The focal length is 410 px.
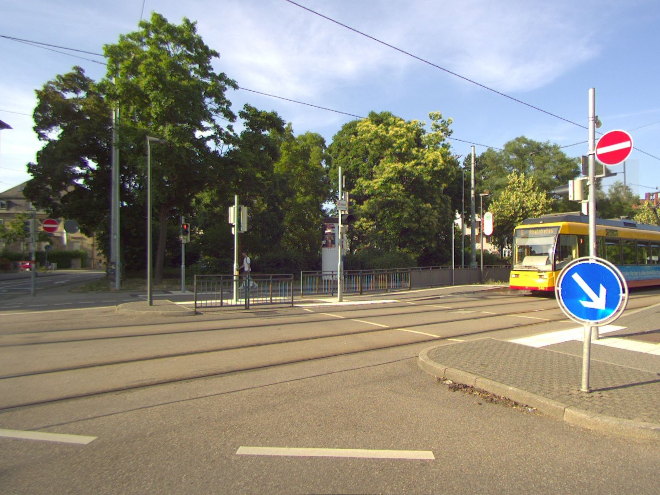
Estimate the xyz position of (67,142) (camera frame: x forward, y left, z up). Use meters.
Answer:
(20.15, 12.76, 4.90)

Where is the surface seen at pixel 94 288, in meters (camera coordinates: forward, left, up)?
(18.26, 10.40, -1.76)

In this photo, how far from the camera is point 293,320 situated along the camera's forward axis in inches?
365

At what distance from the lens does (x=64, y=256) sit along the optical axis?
67.8m

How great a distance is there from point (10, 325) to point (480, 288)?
15.4 metres

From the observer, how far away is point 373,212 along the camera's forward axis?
112ft

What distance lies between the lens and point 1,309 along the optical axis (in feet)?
35.7

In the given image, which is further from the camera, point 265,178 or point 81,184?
point 81,184

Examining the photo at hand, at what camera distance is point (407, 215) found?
96.3 feet

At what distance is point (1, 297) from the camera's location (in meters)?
15.7

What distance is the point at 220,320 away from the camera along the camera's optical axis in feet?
30.0

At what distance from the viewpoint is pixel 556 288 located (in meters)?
4.33

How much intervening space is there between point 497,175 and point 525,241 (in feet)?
84.4

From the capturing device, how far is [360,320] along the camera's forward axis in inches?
362

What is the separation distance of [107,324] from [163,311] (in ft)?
5.49

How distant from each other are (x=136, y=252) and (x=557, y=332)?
3028 cm

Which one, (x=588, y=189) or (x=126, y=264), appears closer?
(x=588, y=189)

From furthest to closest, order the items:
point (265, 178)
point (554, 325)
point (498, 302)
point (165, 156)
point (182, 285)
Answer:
point (265, 178)
point (182, 285)
point (165, 156)
point (498, 302)
point (554, 325)

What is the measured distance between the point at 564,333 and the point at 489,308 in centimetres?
397

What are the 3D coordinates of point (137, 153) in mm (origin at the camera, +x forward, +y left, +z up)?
(16413, 7649, 3595)

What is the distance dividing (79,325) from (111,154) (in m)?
14.1

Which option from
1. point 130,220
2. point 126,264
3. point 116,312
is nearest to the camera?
point 116,312

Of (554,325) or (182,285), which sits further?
(182,285)
